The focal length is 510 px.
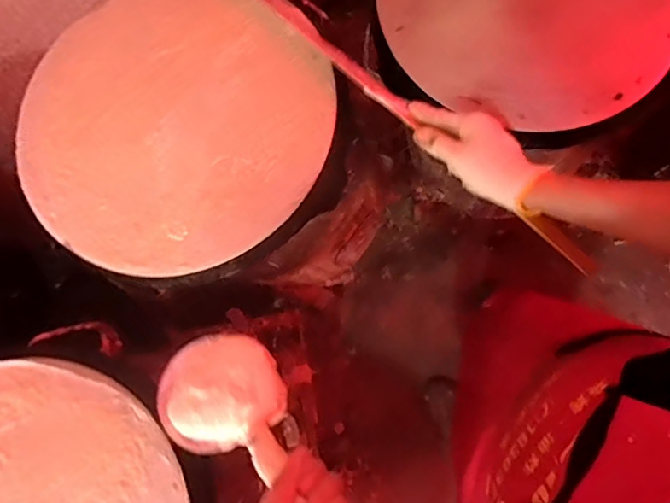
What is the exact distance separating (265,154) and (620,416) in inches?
17.43

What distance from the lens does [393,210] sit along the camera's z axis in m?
1.370

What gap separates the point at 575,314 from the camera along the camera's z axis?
2.094 feet

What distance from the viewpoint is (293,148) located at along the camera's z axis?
22.88 inches

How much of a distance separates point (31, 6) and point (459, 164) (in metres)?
0.935

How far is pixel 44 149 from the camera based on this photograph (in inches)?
25.48

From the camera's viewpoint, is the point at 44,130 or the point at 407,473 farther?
the point at 407,473

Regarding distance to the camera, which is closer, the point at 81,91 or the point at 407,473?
the point at 81,91

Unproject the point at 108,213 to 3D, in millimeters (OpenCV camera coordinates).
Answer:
(-249, -48, 619)

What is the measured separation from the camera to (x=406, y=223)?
136.2 centimetres

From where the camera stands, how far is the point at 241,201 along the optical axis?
1.901 ft

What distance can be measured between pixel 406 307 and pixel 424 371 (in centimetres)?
16.2

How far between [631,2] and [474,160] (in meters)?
0.301

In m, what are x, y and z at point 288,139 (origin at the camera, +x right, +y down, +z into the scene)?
(-0.049, -0.130, 0.584)

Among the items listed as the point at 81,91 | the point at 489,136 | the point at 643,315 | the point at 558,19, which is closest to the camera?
the point at 489,136

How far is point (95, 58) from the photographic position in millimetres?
634

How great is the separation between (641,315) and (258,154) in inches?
44.32

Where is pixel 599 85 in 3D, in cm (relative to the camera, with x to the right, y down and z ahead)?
(30.4, -18.9, 52.3)

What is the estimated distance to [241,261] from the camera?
1.956 ft

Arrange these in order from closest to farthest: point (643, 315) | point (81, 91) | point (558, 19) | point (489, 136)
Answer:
point (489, 136)
point (558, 19)
point (81, 91)
point (643, 315)

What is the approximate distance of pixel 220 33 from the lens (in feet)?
2.003

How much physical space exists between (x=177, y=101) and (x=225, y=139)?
7.7 cm

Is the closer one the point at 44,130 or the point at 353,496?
the point at 44,130
